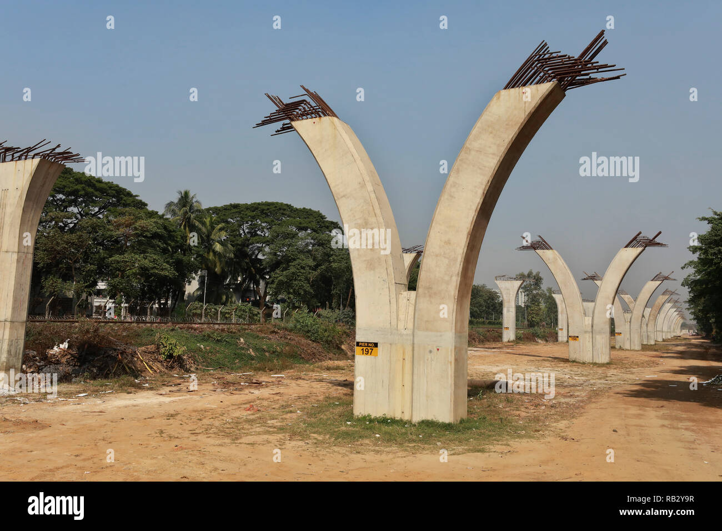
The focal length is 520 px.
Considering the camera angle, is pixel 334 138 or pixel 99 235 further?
pixel 99 235

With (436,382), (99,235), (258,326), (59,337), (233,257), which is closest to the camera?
(436,382)

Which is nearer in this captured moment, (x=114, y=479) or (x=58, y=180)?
(x=114, y=479)

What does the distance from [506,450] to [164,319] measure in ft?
67.0

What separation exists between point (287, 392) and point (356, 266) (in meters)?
6.08

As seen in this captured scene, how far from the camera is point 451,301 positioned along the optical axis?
32.6 ft

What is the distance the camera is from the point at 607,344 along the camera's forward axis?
91.7ft

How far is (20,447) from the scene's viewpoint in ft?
26.2

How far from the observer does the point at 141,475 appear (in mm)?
6477

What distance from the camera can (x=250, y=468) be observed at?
23.0 ft

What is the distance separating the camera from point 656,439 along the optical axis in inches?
355

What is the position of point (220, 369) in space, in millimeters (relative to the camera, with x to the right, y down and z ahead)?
(-5294, 3931, 19719)

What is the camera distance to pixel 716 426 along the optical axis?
33.4 feet

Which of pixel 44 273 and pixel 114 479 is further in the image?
pixel 44 273

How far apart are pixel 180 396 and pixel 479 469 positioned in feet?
30.9

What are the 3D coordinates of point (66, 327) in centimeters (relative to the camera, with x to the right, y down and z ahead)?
(-985, 207, 1750)

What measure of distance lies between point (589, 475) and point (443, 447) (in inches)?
99.6

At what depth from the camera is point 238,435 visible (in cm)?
921

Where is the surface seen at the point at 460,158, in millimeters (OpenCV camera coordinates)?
(1897, -2034, 9938)

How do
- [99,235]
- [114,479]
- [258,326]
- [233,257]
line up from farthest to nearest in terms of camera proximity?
[233,257]
[99,235]
[258,326]
[114,479]

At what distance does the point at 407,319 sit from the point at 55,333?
12.4 m
